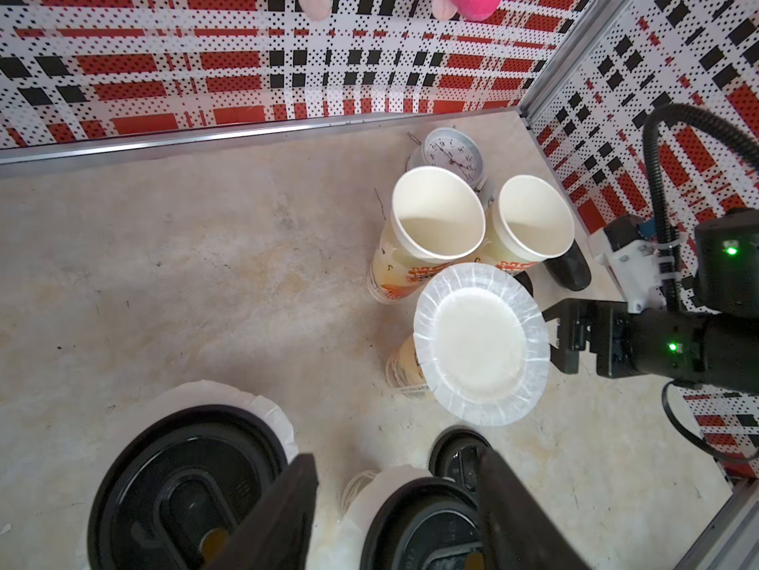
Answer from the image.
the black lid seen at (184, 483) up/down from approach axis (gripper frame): Down by 6 cm.
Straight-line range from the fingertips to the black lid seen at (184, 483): 13 cm.
